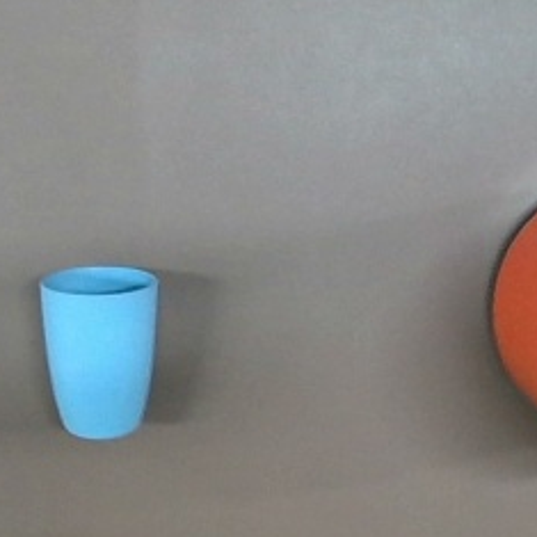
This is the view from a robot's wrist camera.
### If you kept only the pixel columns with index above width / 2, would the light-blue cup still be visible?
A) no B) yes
A) no

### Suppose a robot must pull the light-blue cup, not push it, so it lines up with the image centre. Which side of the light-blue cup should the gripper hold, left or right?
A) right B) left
A) right

